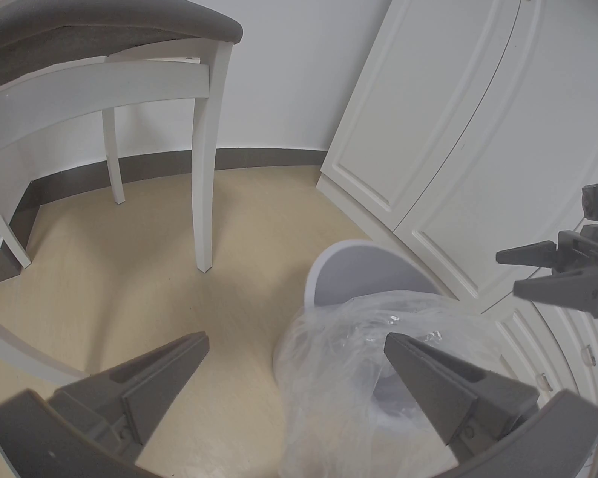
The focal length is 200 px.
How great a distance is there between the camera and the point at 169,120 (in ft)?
1.59

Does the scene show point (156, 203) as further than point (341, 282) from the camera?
Yes

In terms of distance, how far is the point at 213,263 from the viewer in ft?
1.44

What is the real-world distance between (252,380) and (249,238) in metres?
0.35

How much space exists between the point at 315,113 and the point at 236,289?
0.84m

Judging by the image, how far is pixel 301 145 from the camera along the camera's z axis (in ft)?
3.01

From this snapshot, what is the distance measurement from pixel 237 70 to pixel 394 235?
0.77 m

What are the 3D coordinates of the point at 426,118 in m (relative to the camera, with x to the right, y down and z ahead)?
(0.374, -0.351, 0.451)

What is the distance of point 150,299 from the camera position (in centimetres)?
32.3

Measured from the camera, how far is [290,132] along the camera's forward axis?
0.82 metres

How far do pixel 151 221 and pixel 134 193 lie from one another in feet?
0.54

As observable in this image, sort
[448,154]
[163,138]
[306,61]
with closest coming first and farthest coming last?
1. [448,154]
2. [163,138]
3. [306,61]

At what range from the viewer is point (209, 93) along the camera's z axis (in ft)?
0.59

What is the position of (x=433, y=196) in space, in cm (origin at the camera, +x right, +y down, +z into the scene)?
(40.2, -12.6, 50.5)

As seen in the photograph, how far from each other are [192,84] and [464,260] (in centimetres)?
71.7

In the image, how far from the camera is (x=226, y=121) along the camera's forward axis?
61.3 centimetres

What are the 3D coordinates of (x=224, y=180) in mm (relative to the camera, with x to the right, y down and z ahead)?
(-282, -225, 698)

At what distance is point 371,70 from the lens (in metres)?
0.51

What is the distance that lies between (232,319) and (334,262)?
249 mm

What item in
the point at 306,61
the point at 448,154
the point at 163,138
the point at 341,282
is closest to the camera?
the point at 341,282

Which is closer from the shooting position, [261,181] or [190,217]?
[190,217]

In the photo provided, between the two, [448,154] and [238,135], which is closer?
[448,154]

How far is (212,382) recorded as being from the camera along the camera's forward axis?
0.875 ft
